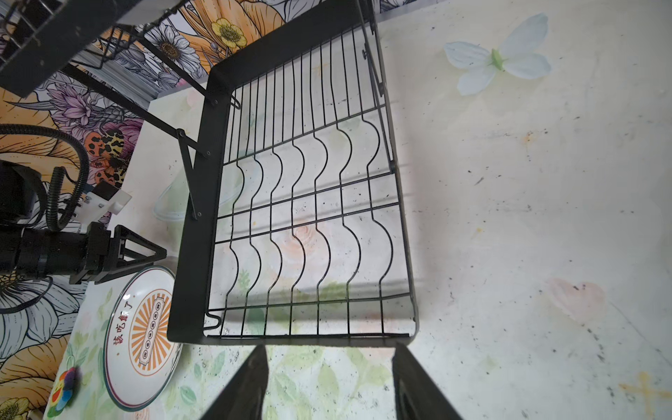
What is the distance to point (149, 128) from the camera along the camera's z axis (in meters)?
0.593

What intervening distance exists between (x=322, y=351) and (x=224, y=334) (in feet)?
0.486

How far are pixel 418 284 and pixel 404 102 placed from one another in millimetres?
217

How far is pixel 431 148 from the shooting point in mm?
279

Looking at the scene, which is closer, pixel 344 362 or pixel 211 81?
pixel 344 362

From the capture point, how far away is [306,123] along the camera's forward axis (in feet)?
1.126

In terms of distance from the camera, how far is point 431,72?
1.000 ft

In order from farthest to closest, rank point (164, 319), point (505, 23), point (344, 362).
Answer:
point (164, 319) → point (505, 23) → point (344, 362)

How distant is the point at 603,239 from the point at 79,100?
0.931m

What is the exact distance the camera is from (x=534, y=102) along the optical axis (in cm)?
24.7

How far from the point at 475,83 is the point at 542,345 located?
0.863 feet

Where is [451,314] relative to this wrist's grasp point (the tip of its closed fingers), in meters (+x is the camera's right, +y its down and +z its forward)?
(0.121, 0.034, 0.135)

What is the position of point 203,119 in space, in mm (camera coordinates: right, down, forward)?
(-198, -151, 370)

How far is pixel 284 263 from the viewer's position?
0.315 m

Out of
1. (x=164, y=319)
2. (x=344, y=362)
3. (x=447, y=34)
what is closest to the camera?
(x=344, y=362)

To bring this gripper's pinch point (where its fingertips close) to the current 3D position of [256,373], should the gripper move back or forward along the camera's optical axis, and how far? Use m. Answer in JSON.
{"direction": "back", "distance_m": 0.017}

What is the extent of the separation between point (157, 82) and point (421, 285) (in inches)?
31.31

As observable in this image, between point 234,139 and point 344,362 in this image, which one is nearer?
point 344,362

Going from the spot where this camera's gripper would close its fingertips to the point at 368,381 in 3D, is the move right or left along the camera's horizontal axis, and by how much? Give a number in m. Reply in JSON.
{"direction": "right", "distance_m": 0.042}

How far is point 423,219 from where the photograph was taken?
0.859 ft

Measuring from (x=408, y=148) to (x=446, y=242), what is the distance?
0.380ft

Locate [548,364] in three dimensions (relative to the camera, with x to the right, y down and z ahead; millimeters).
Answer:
(182, 109, 194)

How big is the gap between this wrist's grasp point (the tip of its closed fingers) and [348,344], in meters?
0.146

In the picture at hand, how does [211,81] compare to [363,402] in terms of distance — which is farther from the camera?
[211,81]

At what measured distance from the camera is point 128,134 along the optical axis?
636 mm

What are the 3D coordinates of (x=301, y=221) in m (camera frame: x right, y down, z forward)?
(-0.038, -0.001, 0.314)

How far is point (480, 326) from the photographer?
8.59 inches
